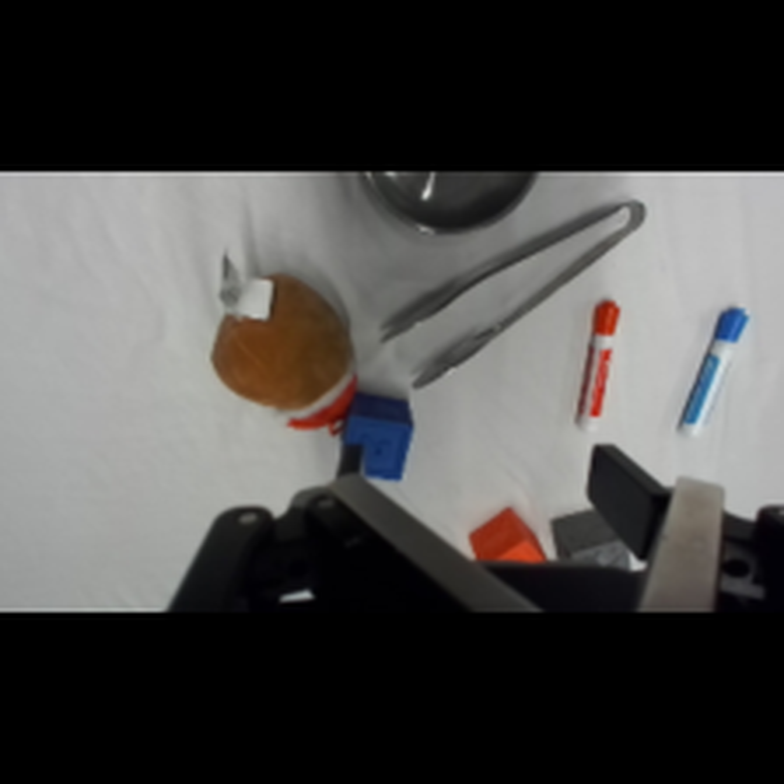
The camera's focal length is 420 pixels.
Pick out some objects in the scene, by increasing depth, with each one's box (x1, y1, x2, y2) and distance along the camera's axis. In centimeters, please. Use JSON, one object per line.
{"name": "metal bowl", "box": [364, 172, 536, 234], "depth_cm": 33.8}
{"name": "blue cube", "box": [343, 396, 413, 483], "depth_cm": 36.3}
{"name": "metal tongs", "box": [385, 203, 648, 388], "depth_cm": 37.2}
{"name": "red marker", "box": [578, 301, 620, 430], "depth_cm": 38.2}
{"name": "blue marker", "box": [679, 308, 749, 438], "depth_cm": 39.6}
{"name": "orange cube", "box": [472, 508, 546, 564], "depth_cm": 43.2}
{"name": "dark gray cube", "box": [553, 511, 634, 570], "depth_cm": 43.6}

